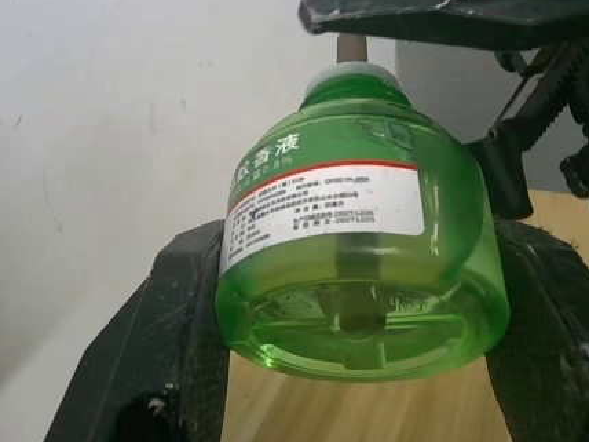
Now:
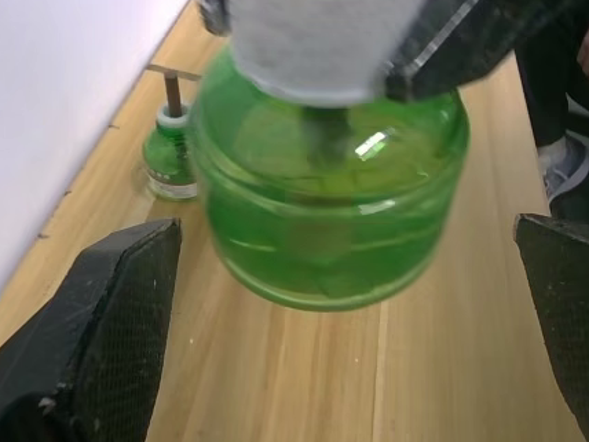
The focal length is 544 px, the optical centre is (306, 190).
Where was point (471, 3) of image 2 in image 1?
moved
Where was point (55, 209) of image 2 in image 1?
hidden
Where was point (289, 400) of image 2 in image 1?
out of view
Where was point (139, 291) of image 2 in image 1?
on the gripper
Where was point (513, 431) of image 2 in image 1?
out of view
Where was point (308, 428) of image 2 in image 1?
out of view
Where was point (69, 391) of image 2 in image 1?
on the gripper
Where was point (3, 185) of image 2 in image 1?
hidden
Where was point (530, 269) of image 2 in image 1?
on the gripper
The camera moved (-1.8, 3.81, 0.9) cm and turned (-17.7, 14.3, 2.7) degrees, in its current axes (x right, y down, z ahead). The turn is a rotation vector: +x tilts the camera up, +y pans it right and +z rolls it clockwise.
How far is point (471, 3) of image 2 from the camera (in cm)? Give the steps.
Same point in image 1: it moved, so can't triangulate
Depth by eye ≈ 6.8 cm
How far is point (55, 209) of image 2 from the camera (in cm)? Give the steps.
Same point in image 1: hidden, so can't triangulate
Depth by eye ≈ 31.0 cm
